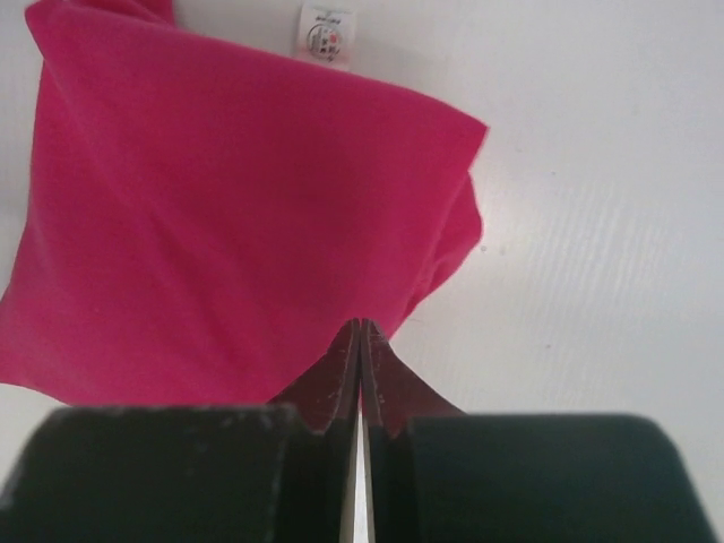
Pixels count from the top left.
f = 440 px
[request] Determine whether the pink cloth at [234, 200] is within 10 centimeters of the end-effector fingertips. Answer yes or no.
[reply] yes
